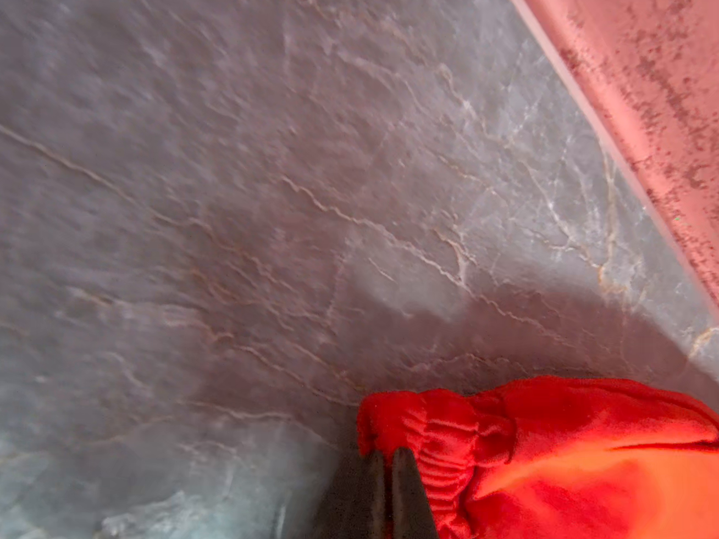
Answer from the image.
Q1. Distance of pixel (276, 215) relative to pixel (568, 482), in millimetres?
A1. Approximately 139 mm.

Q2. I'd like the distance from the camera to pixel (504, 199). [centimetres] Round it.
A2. Approximately 14 cm.

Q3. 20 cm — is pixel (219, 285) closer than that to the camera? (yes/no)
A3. Yes.

